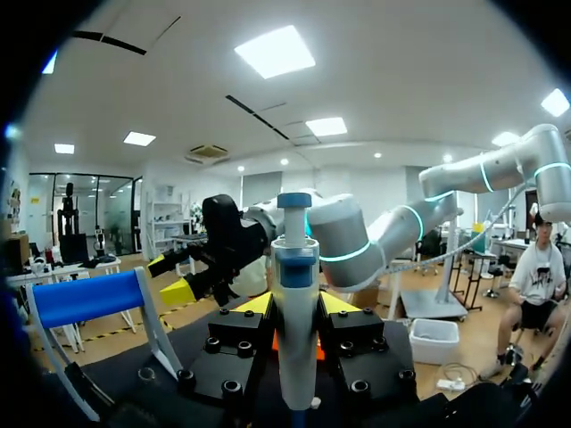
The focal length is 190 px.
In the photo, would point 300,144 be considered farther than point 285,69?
Yes

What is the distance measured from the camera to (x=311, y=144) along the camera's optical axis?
3.734 m

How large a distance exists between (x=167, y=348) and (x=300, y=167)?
5.426 metres

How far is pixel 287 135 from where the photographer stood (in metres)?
3.346

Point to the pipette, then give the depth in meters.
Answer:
(295, 267), 0.089 meters

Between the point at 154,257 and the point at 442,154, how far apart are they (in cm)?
710.1

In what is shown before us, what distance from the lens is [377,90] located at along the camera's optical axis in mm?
1724

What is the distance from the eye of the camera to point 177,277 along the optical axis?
286.9cm

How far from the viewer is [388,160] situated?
4258 millimetres

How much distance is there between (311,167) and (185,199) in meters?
3.733

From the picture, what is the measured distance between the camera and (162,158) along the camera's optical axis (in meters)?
3.759

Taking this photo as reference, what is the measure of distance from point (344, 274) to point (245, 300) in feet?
1.988

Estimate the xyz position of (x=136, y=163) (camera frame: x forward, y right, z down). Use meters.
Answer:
(3.666, -4.307, -1.633)

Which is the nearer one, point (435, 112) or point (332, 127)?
point (435, 112)

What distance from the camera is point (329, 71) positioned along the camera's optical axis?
150.3 cm

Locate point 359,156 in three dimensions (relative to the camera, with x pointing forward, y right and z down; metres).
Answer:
(4.140, 1.572, -1.590)

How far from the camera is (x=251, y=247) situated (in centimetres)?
28.0

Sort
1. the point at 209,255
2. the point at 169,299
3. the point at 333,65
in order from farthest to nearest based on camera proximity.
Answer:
the point at 333,65, the point at 209,255, the point at 169,299
